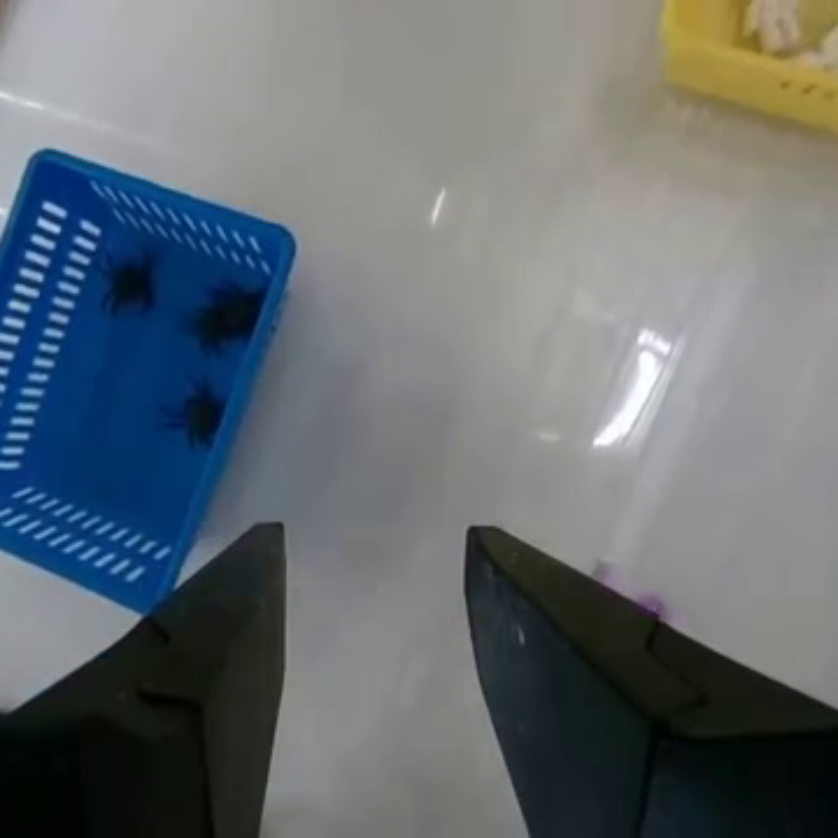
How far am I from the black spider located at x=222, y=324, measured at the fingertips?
The black spider located at x=222, y=324 is 23.2 cm away.
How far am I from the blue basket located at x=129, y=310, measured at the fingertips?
The blue basket located at x=129, y=310 is 25.4 cm away.
